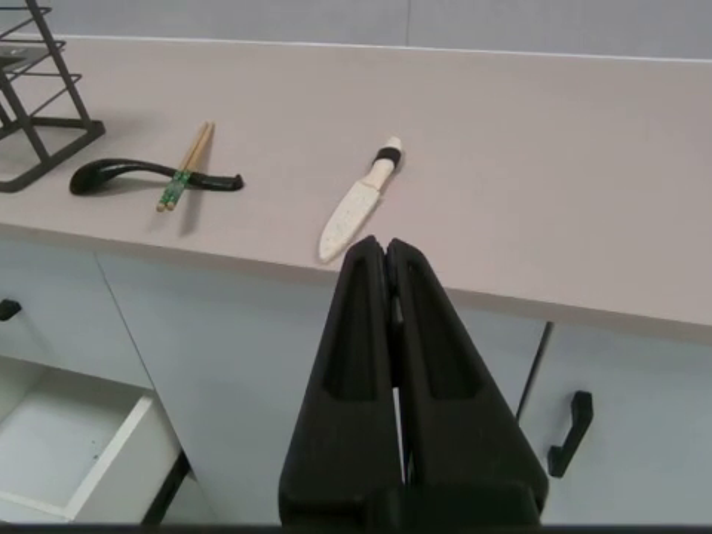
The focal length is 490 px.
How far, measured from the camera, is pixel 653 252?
0.382m

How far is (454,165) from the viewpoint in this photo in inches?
18.80

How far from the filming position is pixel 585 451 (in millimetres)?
444

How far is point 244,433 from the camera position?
0.569 metres

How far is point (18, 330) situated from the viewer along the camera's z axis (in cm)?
54.9

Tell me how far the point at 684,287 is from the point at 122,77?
739 mm

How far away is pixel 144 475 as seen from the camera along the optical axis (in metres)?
0.590

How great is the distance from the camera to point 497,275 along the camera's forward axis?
0.360 meters

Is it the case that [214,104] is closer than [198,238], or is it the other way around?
[198,238]

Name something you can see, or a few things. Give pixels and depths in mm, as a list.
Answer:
- chopsticks (187,168): 445 mm
- spoon (92,177): 440 mm
- knife (364,218): 399 mm

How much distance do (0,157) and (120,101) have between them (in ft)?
0.570

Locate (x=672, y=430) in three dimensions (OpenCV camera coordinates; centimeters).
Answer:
(26.1, 13.5, 39.9)

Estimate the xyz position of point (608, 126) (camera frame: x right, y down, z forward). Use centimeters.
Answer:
(28.3, -15.6, 54.1)

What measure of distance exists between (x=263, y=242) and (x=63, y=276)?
0.219 metres

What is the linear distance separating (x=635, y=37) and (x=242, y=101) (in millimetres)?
599

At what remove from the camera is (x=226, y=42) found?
860 mm

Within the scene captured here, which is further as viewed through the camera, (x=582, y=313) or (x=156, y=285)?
(x=156, y=285)
